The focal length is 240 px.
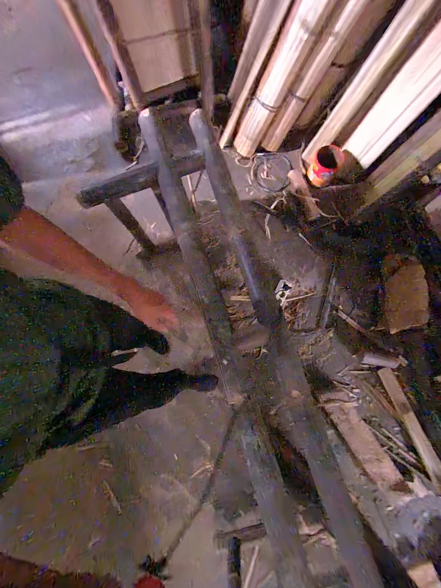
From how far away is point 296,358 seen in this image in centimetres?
119.7

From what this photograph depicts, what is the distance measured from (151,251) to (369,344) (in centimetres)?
118.5

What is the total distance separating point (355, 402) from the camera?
1.110 metres

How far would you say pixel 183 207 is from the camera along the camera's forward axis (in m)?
1.268

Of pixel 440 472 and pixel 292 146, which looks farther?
pixel 292 146

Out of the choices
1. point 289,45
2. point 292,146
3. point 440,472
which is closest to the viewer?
point 289,45

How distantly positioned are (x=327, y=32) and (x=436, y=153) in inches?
24.58

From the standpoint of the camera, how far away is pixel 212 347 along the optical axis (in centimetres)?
121.4

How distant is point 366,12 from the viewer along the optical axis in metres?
0.901

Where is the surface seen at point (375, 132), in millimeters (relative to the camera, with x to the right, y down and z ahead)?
(752, -784, 1168)

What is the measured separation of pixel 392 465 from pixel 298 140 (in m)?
1.664

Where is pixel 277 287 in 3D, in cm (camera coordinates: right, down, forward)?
(29.0, -3.1, 123.0)

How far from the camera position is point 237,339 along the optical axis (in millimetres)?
1231

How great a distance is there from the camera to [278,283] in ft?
4.051

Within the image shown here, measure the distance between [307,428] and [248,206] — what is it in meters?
1.171

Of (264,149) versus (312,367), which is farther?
(264,149)

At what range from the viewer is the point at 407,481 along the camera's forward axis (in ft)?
3.596

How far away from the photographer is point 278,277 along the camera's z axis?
1274mm

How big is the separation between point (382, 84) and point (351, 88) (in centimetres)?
13.1

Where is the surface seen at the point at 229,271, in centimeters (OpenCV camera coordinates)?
(4.8, -12.3, 129.7)

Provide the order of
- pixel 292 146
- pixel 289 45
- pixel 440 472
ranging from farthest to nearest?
1. pixel 292 146
2. pixel 440 472
3. pixel 289 45

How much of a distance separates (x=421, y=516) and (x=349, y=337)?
2.757 ft

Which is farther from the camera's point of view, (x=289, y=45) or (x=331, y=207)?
(x=331, y=207)
